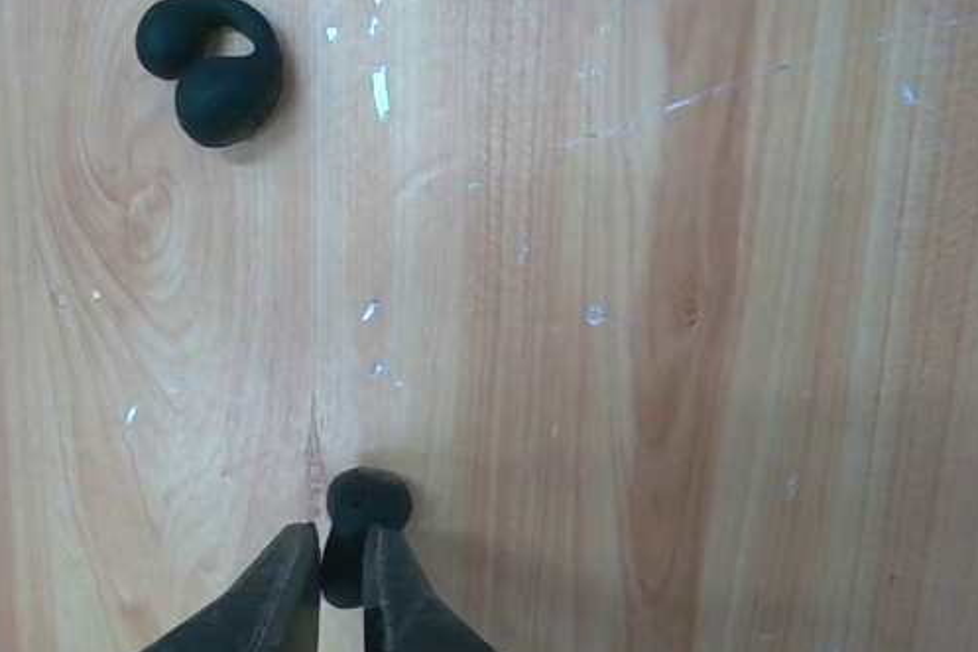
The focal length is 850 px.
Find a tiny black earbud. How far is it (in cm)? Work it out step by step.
Position in the image: (225, 83)
Opposite edges: (175, 87), (270, 27)
Apparent span = sqrt((270 - 175)^2 + (87 - 27)^2) = 112 px
Physical span: about 2.0 cm
Distance from the camera = focal length * physical span / apparent span = 850 * 2.0 / 112 = 15.2 cm
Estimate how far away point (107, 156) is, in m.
0.163
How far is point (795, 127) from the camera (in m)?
0.134
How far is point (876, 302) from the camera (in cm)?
13.6
